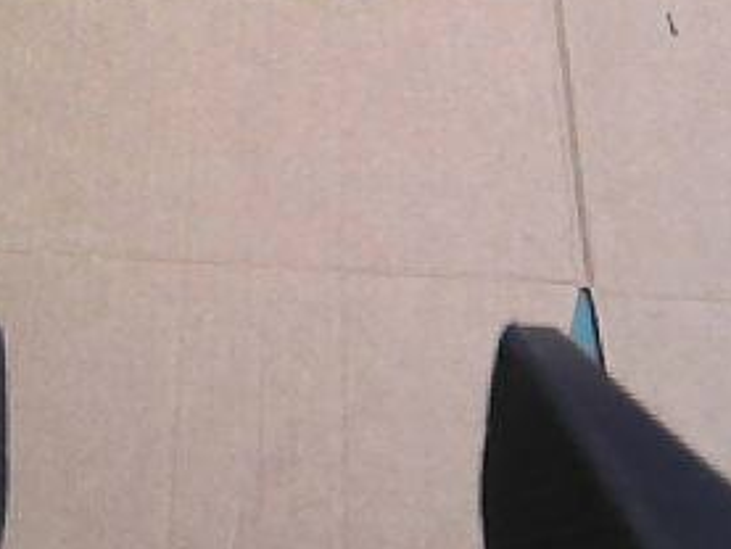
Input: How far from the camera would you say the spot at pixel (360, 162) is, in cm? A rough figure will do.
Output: 38 cm
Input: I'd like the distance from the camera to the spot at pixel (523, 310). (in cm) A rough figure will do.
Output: 37 cm
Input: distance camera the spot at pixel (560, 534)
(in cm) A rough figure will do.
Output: 10 cm
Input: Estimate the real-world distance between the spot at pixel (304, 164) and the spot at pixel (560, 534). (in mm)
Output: 279 mm
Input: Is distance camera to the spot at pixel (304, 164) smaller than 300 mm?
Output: No
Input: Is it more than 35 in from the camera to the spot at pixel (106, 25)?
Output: No
